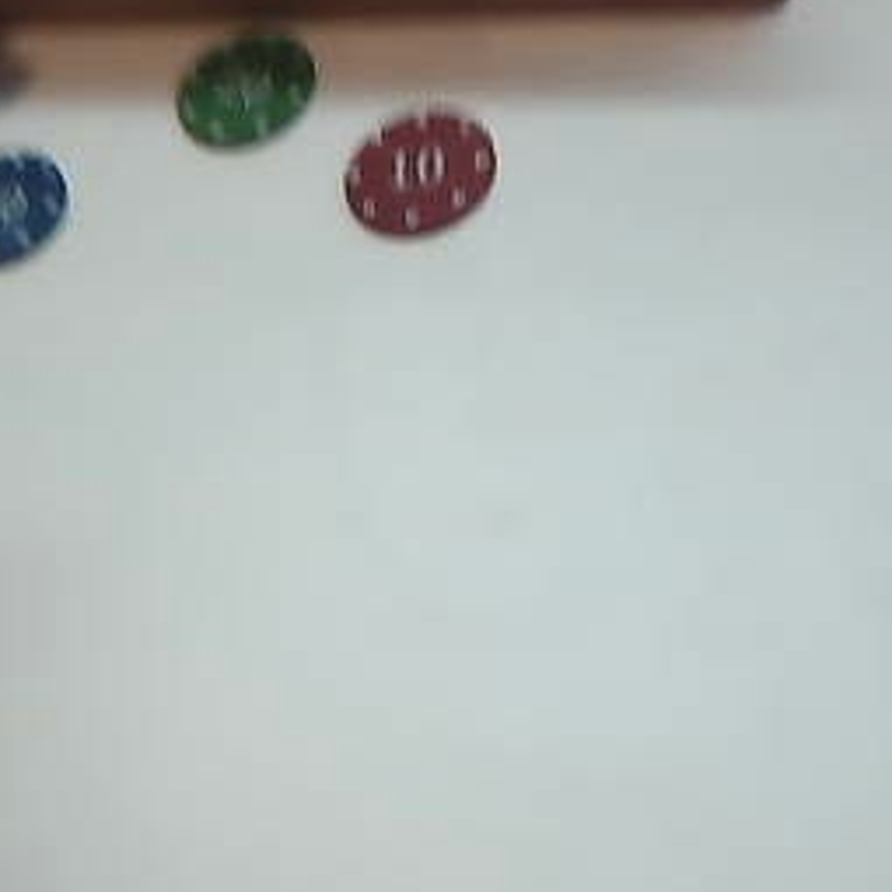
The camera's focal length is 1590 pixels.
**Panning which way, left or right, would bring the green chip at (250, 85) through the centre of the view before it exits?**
left

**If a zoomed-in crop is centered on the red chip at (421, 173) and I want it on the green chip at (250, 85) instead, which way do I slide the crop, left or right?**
left

